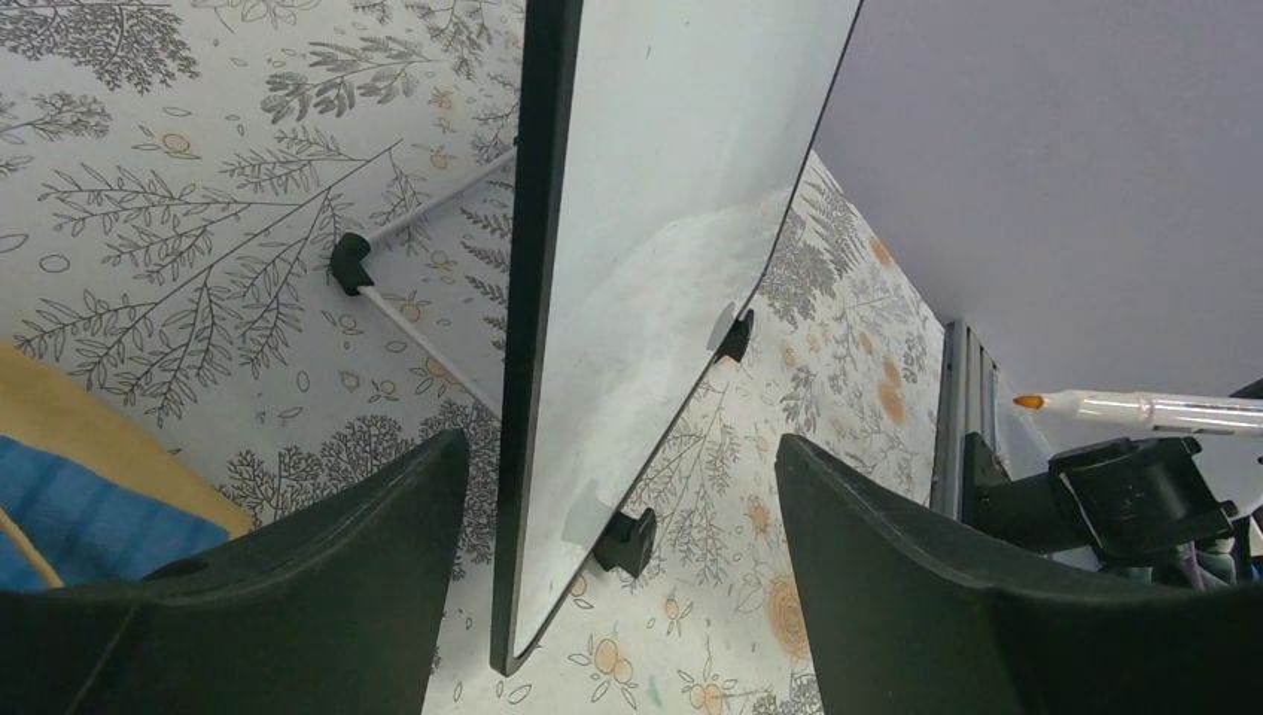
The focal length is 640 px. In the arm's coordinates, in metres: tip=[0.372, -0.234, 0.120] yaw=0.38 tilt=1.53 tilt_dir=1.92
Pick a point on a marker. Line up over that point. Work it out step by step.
Marker: pixel (1163, 413)
Spot straight below the gripper: (573, 477)
Error right in the picture ≈ 0.113 m
Error up in the picture ≈ 0.014 m
Picture right, in the arm's axes = (cos(yaw), sin(yaw)) = (cos(0.38), sin(0.38)) = (0.929, 0.371)
Picture up, in the arm's axes = (-sin(yaw), cos(yaw)) = (-0.371, 0.929)
Move = error right * picture right + error up * picture up = 0.113 * (0.929, 0.371) + 0.014 * (-0.371, 0.929) = (0.100, 0.055) m
New position = tip + move = (0.372, -0.234) + (0.100, 0.055) = (0.472, -0.179) m
Length of the move = sqrt(0.100^2 + 0.055^2) = 0.114 m
Lined up to begin with (within 0.02 m)? 0.114 >= 0.02, so no
